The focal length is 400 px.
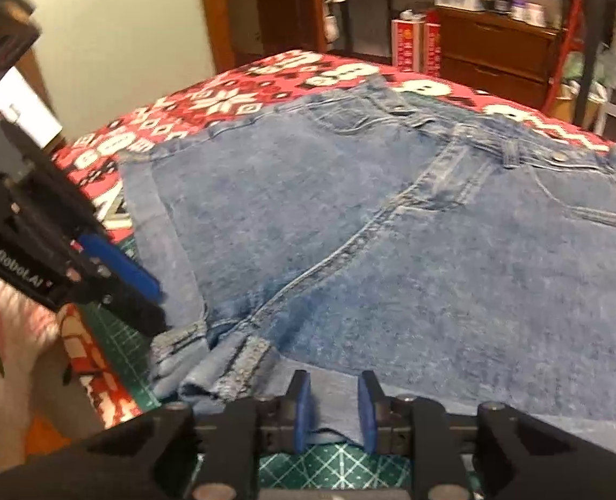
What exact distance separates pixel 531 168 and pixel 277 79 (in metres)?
0.420

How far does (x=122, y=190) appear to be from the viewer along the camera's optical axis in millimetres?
368

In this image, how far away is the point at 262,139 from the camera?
0.393m

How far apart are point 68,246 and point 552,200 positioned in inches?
12.82

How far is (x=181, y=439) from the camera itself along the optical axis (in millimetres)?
73

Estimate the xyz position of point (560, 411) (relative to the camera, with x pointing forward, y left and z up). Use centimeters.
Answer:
(15.5, -12.4, -7.7)

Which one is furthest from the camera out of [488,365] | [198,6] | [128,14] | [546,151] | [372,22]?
[372,22]

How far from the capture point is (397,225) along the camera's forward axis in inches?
10.50

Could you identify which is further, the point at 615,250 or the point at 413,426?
the point at 615,250

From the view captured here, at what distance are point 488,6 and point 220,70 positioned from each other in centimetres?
111.8

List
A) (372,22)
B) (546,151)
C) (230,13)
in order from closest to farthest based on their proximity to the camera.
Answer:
(546,151) → (372,22) → (230,13)

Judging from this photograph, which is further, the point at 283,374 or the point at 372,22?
the point at 372,22

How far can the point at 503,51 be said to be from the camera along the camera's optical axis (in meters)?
1.246

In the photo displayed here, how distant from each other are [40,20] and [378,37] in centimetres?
176.1

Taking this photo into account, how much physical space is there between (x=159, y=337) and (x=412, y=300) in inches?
5.63

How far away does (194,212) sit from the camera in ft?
1.039

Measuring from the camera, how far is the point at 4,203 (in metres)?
0.126

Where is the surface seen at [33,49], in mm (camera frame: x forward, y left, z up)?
(966, 915, 686)

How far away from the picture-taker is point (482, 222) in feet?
0.856

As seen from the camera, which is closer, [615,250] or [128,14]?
[615,250]

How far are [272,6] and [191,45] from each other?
119.9cm

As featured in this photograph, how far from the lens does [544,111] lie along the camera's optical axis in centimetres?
118.2

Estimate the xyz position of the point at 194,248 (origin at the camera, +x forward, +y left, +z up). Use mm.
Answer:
(283, 83, 2)
